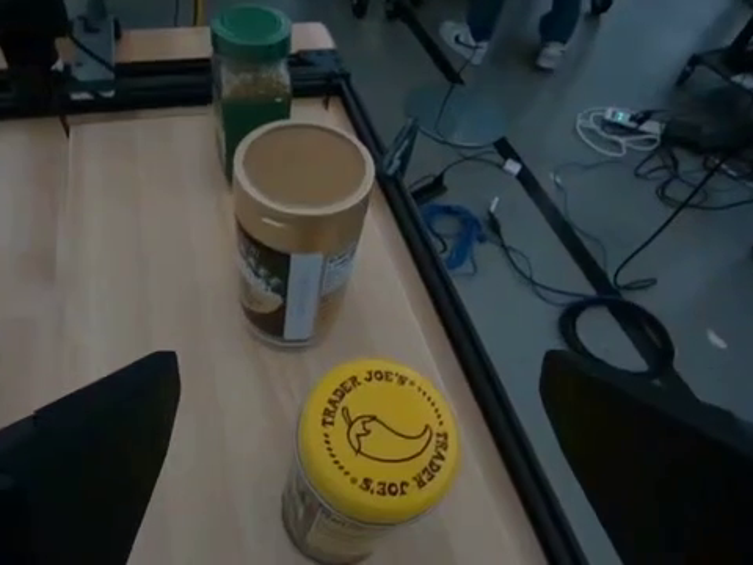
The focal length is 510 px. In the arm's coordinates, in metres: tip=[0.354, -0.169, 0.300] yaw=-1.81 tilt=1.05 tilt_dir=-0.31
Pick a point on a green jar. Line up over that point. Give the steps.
Green jar: pixel (250, 29)
Spot straight below the gripper: (329, 456)
Gap right in the picture ≈ -0.041 m
Gap up in the picture ≈ 0.230 m
Picture right, in the arm's axes = (cos(yaw), sin(yaw)) = (cos(-1.81), sin(-1.81)) = (-0.237, -0.972)
Picture up, in the arm's axes = (-sin(yaw), cos(yaw)) = (0.972, -0.237)
Move = gap right × picture right + gap up × picture up = -0.041 × (-0.237, -0.972) + 0.230 × (0.972, -0.237) = (0.233, -0.015) m
Goal = tip + move = (0.354, -0.169) + (0.233, -0.015) = (0.587, -0.184) m
Distance to move = √(0.233² + (-0.015)²) = 0.233 m
Lined up before the move (within 0.02 m)? 0.233 ≥ 0.02, so no
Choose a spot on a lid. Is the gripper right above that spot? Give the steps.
Lid: pixel (378, 454)
Spot straight below the gripper: (329, 456)
Gap right in the picture ≈ 0.014 m
Gap up in the picture ≈ -0.001 m
Picture right, in the arm's axes = (cos(yaw), sin(yaw)) = (cos(-1.81), sin(-1.81)) = (-0.237, -0.972)
Picture up, in the arm's axes = (-sin(yaw), cos(yaw)) = (0.972, -0.237)
Move = gap right × picture right + gap up × picture up = 0.014 × (-0.237, -0.972) + (-0.001) × (0.972, -0.237) = (-0.004, -0.013) m
Goal = tip + move = (0.354, -0.169) + (-0.004, -0.013) = (0.350, -0.182) m
Distance to move = √((-0.004)² + (-0.013)²) = 0.014 m
Lined up (within 0.02 m)? 0.014 < 0.02, so yes
